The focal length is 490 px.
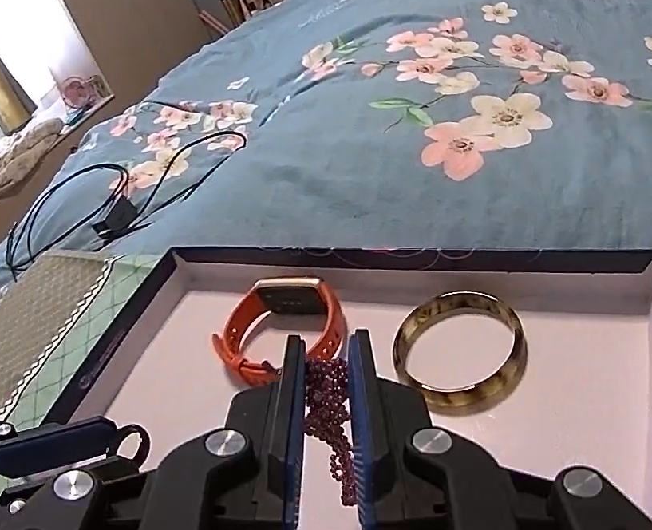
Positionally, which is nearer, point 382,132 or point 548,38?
point 382,132

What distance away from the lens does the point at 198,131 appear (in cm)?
88.7

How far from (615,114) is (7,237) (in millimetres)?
1132

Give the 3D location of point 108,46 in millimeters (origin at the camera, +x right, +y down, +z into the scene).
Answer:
(-1131, -1115, 2183)

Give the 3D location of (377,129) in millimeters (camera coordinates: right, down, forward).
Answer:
(54, -142, 503)

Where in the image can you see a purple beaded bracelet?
[330,408]

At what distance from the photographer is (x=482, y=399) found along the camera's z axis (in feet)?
0.663

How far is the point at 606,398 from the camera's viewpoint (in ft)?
0.584

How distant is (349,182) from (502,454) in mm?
341

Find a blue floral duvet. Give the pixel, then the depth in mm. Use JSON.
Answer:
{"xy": [560, 13], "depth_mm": 677}

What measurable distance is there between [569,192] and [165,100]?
980 mm

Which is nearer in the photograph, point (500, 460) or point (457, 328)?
point (500, 460)

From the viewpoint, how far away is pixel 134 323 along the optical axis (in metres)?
0.304

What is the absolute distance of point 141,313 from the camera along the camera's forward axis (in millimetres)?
310

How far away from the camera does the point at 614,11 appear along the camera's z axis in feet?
2.130

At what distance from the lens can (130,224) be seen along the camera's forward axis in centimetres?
71.6

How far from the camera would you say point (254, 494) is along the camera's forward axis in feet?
0.245

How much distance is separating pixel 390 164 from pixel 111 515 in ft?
1.417

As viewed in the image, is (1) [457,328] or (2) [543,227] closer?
(1) [457,328]
